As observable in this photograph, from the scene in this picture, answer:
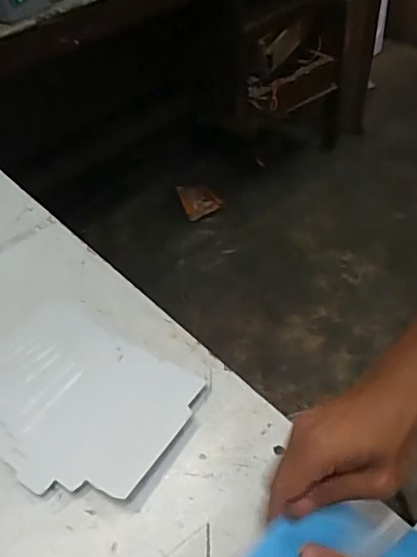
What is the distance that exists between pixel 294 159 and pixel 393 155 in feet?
1.131

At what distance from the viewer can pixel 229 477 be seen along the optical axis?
1.422ft

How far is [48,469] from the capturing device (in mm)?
451

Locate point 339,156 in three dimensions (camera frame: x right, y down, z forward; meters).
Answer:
(0.443, -0.408, 1.753)

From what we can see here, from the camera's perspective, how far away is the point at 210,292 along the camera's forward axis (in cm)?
148.1

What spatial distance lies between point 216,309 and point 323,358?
13.31 inches

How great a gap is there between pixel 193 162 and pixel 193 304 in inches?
17.60

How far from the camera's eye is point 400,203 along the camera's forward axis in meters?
1.676

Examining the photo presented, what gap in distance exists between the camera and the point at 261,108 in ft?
4.867

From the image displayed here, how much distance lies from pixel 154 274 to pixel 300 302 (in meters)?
0.422

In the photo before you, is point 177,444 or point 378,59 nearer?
point 177,444

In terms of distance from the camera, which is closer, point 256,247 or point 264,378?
point 264,378

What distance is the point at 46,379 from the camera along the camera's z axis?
20.37 inches

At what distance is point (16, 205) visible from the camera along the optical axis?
0.715 metres

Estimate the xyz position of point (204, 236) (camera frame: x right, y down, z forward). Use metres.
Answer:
(-0.009, -0.128, 1.598)

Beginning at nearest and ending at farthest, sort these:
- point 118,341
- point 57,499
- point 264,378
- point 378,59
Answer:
1. point 57,499
2. point 118,341
3. point 264,378
4. point 378,59

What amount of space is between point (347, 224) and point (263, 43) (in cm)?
55.9

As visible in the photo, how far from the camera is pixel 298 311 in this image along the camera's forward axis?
4.612ft

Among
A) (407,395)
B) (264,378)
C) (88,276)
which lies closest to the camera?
(407,395)

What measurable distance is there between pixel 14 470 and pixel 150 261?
1.089 meters

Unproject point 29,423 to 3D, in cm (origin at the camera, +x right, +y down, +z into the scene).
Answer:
(-16.7, 13.6, 48.5)

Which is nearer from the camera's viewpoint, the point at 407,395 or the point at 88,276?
the point at 407,395

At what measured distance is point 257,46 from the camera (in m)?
1.358
